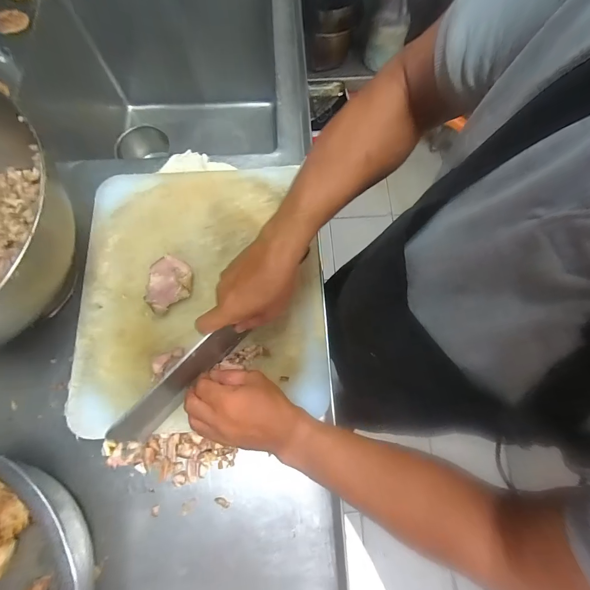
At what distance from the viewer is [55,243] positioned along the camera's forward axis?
15.96 inches

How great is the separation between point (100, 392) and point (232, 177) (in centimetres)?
36.8

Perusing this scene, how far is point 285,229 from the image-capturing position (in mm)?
320

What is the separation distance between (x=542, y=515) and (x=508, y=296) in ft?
0.696

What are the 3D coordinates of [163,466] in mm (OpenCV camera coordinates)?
(-183, 238, 433)

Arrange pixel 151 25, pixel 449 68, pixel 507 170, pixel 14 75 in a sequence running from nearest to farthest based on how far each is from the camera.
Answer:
pixel 507 170, pixel 449 68, pixel 14 75, pixel 151 25

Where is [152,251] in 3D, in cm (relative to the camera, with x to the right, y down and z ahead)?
(-21.7, -6.7, 47.4)

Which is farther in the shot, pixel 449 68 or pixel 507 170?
pixel 449 68

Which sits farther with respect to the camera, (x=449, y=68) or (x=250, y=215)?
(x=250, y=215)

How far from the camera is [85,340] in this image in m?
0.433

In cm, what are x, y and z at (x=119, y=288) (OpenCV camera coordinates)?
(-25.6, -1.0, 45.4)

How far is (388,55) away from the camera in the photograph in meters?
1.141

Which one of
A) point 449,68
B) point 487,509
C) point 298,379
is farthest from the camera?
point 298,379

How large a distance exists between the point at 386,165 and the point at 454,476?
0.327 metres

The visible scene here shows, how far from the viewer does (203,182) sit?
1.650 ft

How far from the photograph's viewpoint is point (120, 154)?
0.971 m

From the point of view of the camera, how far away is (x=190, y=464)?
1.450 ft

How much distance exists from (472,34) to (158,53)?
1079mm

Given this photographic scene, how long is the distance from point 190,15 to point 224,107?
235mm

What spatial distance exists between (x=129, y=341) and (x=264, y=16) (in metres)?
0.986

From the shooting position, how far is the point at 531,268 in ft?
0.637

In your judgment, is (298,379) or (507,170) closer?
(507,170)

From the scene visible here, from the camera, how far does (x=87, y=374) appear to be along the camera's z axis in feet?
1.386
